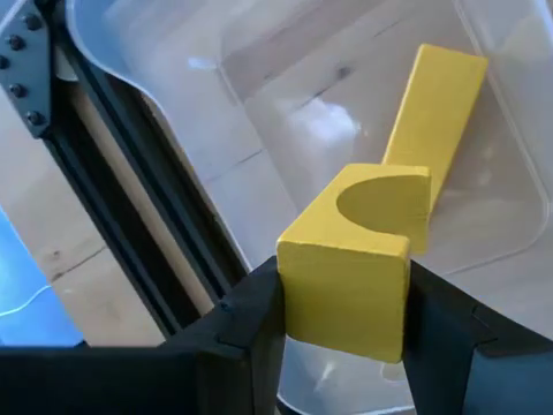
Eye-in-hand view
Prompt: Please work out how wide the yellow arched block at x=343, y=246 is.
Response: 2.9 cm

